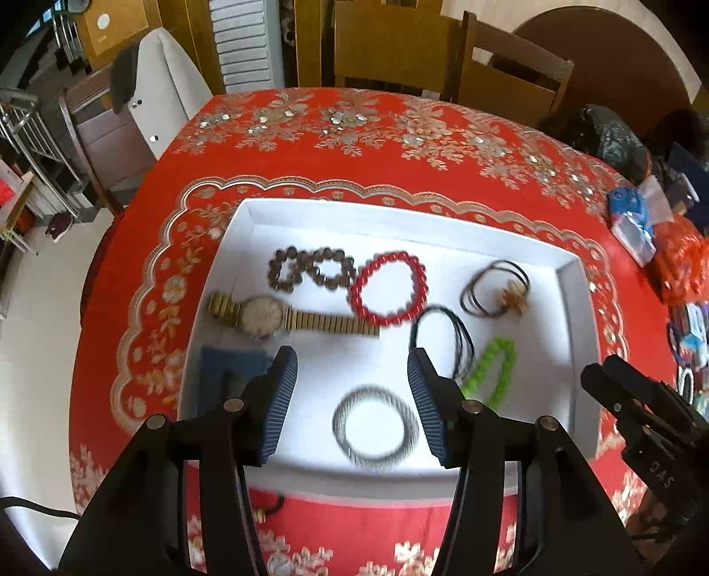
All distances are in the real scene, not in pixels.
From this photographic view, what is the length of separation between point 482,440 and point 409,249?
192 mm

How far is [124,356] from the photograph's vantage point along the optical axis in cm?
18.1

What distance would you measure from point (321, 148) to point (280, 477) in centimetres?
32.6

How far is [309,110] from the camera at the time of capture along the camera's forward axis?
0.329 metres

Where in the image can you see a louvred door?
(246, 42)

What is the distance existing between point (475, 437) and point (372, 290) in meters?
0.161

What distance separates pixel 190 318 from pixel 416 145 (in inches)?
12.48

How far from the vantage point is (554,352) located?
20.3 centimetres

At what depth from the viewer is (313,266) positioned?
21.9 cm

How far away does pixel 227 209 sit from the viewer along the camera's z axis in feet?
0.811

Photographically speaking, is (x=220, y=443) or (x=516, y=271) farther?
(x=516, y=271)

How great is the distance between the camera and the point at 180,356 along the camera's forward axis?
188 millimetres

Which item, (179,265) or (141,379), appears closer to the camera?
(141,379)

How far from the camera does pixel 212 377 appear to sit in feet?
0.511

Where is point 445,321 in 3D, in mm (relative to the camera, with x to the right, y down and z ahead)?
(75, 25, 209)

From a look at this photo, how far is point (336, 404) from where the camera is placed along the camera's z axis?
0.588ft

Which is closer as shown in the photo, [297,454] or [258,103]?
[297,454]

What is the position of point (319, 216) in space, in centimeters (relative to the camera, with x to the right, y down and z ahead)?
(-2.7, -6.3, 22.4)
